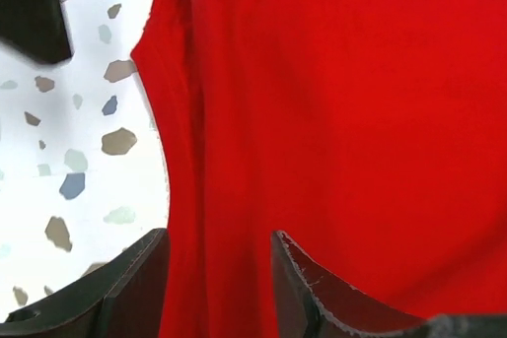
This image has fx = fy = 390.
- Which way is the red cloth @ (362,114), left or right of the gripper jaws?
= right
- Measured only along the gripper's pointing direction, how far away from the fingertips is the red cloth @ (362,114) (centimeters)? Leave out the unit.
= 6.9
